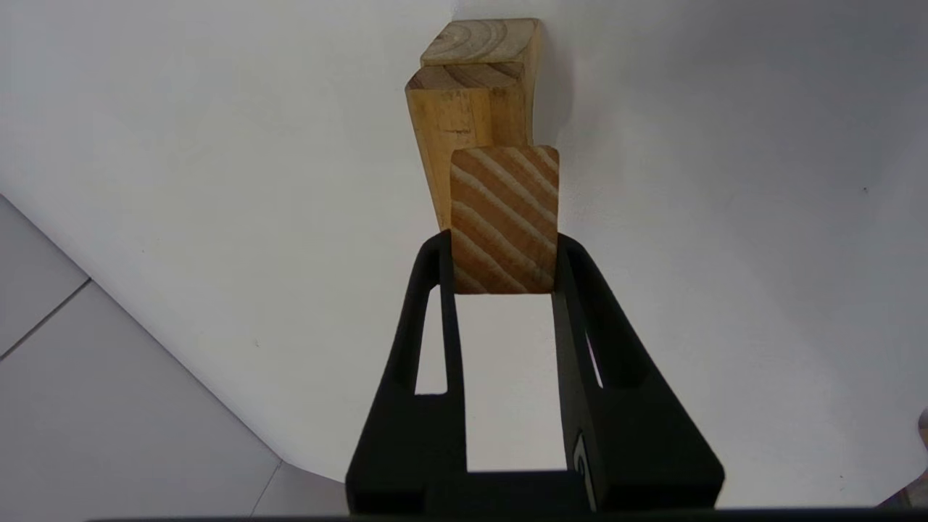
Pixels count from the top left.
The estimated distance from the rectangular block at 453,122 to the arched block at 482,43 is 3 centimeters.
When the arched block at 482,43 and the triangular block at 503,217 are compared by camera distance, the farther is the arched block.
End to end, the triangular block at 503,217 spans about 3 centimeters.
